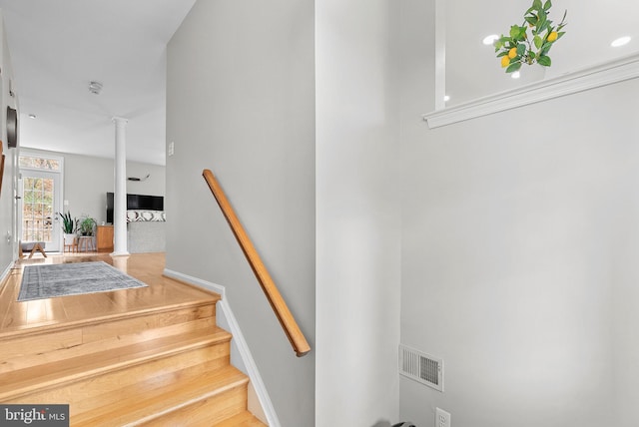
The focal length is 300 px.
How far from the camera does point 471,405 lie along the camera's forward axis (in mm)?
1475

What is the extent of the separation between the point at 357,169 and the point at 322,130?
0.30 meters

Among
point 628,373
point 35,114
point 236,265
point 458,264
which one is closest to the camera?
point 628,373

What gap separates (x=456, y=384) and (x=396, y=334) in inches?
14.9

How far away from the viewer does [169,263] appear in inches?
116

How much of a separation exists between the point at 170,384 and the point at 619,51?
9.46 feet

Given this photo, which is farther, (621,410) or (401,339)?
(401,339)

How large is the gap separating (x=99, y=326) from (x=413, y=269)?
5.86 feet

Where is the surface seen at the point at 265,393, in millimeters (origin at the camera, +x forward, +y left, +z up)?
(1645, 294, -974)

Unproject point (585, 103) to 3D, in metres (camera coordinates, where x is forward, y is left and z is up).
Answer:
(1.22, -1.06, 0.44)

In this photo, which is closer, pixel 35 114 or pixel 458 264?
pixel 458 264

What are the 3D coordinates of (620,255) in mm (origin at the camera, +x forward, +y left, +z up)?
(1135, -1123, -158)

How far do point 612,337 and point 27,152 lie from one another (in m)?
10.4

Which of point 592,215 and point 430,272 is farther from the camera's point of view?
point 430,272

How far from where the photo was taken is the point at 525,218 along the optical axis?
53.1 inches

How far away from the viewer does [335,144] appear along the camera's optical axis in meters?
1.47

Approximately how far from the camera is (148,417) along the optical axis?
1.38m

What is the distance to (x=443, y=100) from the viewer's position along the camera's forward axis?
1.69m

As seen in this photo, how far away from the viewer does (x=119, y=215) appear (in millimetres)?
5188

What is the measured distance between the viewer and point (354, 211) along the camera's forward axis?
1.57m

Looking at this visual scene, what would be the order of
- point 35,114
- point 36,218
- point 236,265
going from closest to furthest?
point 236,265
point 35,114
point 36,218

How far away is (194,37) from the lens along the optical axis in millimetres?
2537

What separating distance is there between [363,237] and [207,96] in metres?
1.65
